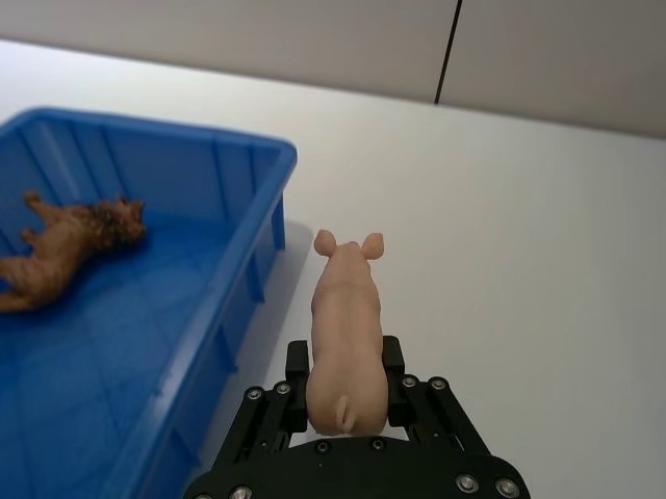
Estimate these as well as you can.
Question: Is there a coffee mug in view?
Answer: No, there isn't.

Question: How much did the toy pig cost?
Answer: The photo doesn't show what the toy pig cost, so I can't tell.

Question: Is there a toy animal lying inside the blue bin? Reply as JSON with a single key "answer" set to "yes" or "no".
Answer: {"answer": "yes"}

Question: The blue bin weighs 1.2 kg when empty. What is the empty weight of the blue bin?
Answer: 1.2 kg

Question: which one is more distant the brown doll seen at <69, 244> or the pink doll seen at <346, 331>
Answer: Seen from the camera, of the brown doll seen at <69, 244> and the pink doll seen at <346, 331> the further one is the brown doll.

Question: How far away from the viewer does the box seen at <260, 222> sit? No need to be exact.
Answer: The camera depth at the box seen at <260, 222> is 197 mm.

